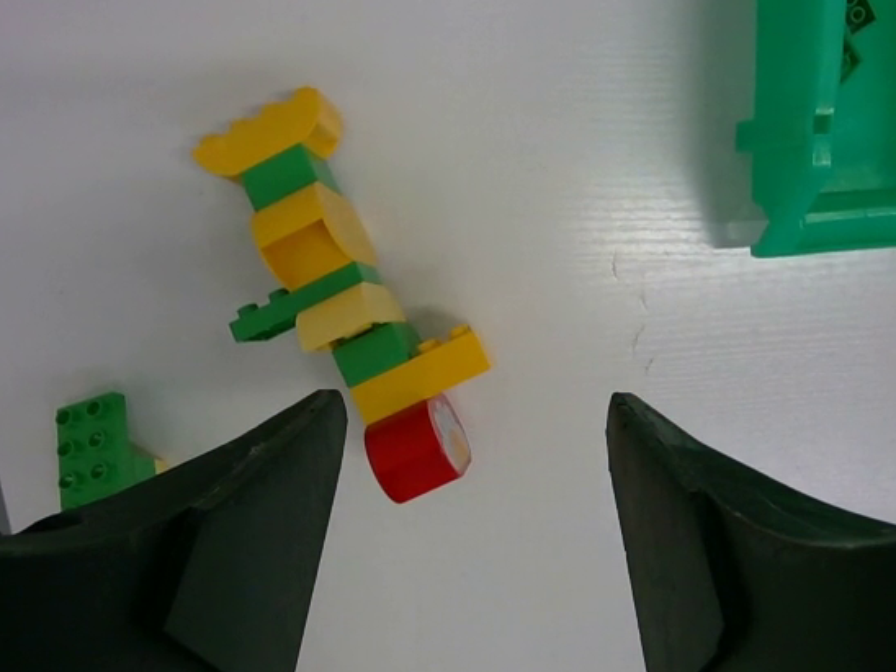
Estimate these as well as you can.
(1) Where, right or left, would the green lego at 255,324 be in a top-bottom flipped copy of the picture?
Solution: left
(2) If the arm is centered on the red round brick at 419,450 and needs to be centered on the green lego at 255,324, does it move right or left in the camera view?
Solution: left
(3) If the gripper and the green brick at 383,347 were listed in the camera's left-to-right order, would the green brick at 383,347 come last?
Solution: no
